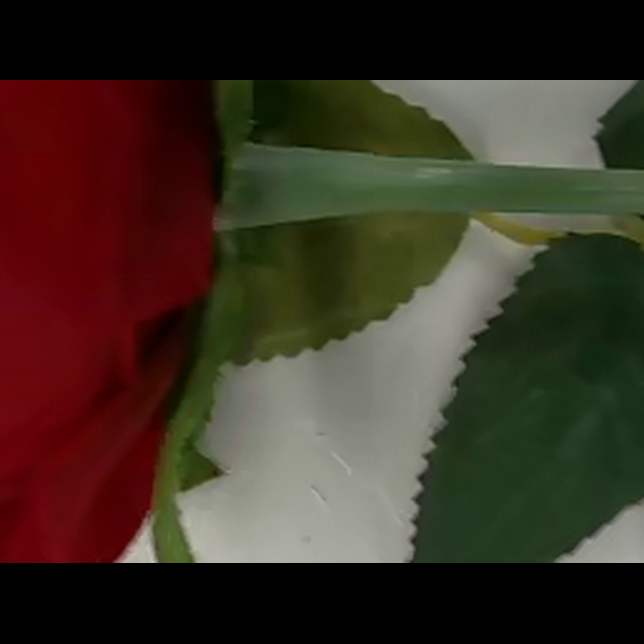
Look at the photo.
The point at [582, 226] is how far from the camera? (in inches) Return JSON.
{"answer_in": 5.5}
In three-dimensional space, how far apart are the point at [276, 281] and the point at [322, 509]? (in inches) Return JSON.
{"answer_in": 1.2}
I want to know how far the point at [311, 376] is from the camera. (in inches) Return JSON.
{"answer_in": 5.3}
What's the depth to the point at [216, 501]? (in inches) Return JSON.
{"answer_in": 5.2}
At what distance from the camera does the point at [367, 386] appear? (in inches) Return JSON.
{"answer_in": 5.4}
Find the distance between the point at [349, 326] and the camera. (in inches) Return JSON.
{"answer_in": 5.3}
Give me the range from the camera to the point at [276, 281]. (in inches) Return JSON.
{"answer_in": 5.2}
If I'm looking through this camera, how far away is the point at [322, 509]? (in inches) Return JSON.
{"answer_in": 5.3}
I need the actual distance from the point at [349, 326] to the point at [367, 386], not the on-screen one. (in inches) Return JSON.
{"answer_in": 0.3}
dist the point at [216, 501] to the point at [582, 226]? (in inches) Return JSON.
{"answer_in": 2.5}
